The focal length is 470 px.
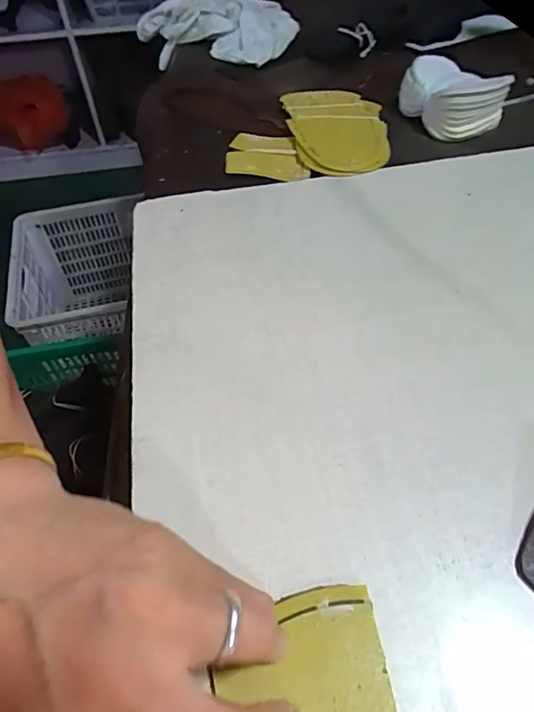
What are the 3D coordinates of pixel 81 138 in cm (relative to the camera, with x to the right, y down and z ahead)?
(-77.9, -91.4, 195.3)

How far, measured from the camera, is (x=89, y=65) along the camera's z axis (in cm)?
175.9

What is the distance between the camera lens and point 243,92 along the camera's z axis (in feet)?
2.00

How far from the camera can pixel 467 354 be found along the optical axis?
306mm

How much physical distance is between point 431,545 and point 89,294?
4.629ft

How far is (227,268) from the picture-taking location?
1.243 ft

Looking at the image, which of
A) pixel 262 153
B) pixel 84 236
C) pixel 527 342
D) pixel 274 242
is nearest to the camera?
pixel 527 342

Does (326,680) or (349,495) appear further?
(349,495)

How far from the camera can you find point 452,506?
24.1 centimetres

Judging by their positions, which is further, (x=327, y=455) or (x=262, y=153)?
(x=262, y=153)

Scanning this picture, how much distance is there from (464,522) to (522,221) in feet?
0.95

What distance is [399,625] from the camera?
0.21m

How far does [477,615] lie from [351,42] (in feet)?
2.61

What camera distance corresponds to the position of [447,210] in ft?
1.36

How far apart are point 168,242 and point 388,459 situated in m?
0.25

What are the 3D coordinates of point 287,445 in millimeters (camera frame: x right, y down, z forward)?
(12, 52, 269)

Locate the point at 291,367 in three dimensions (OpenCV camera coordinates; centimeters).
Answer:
(1.6, 0.8, 30.5)

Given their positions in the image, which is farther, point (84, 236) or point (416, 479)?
point (84, 236)

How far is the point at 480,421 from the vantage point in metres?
0.28

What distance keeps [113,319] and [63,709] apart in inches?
38.12

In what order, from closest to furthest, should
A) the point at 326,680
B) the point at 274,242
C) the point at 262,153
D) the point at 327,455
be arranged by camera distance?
the point at 326,680
the point at 327,455
the point at 274,242
the point at 262,153

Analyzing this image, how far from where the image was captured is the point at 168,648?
5.77 inches
